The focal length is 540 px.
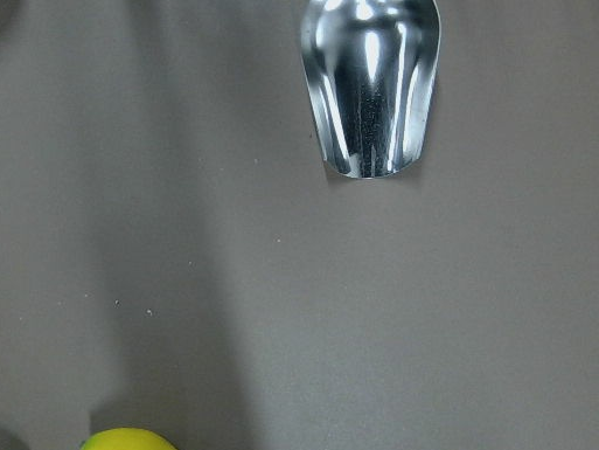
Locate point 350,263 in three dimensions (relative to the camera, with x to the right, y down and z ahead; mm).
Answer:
(39, 29, 413)

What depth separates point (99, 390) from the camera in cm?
41.6

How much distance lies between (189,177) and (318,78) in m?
0.122

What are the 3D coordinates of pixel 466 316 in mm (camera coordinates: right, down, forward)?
(124, 68, 413)

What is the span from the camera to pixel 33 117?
0.412 meters

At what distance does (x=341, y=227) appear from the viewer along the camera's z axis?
41.2 centimetres

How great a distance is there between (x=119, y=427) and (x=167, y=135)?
22.8 centimetres

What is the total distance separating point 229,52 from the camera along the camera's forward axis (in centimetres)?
41.0

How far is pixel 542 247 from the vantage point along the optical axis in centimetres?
41.1

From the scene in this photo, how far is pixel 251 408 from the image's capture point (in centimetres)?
41.5

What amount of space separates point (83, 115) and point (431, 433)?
0.360 meters

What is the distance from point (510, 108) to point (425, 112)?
0.074 meters

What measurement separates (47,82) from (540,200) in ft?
1.274

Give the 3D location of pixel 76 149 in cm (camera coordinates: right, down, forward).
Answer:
(-17.4, -5.9, 41.2)

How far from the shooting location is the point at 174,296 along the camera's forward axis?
414 millimetres

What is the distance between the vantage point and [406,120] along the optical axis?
1.264ft

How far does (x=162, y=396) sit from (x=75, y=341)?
0.080m

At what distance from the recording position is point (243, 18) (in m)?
0.410
